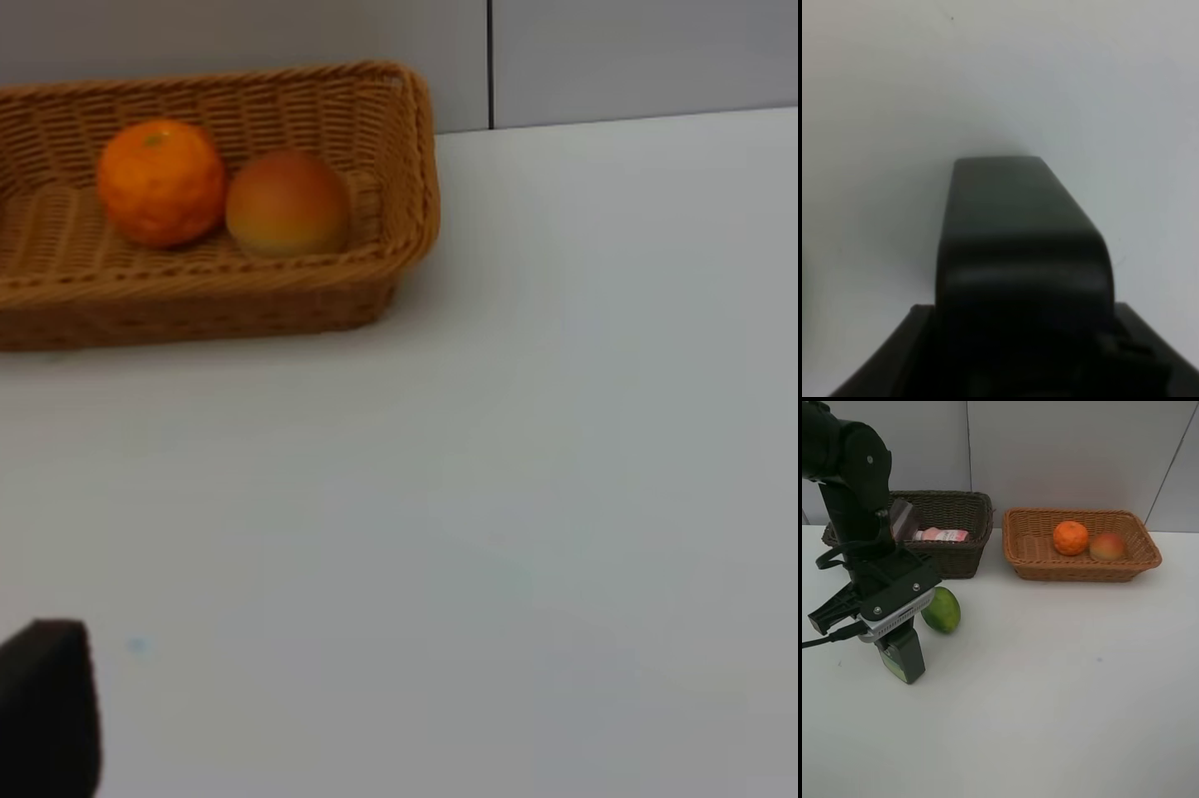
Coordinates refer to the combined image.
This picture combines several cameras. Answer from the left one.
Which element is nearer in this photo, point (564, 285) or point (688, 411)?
point (688, 411)

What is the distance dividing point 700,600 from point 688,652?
0.03m

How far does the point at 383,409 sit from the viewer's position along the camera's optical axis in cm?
51.4

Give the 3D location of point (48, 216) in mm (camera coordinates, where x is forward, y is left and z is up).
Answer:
(634, 217, 113)

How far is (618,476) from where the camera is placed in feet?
1.54

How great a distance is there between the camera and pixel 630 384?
0.51 m

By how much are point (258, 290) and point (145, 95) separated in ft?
0.67

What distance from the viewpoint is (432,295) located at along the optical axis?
0.57 metres

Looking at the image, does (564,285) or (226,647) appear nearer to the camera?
(226,647)

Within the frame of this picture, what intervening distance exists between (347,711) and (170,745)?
70mm

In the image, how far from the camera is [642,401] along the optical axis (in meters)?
0.50

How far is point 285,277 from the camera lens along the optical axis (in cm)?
48.5

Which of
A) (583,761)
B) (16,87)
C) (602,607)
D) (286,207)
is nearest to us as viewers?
(583,761)

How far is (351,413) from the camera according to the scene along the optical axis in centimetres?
51.5

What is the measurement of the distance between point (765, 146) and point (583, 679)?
15.68 inches

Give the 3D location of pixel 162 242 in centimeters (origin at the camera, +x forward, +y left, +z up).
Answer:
(57.7, 13.5, 8.9)

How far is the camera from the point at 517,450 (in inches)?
19.16
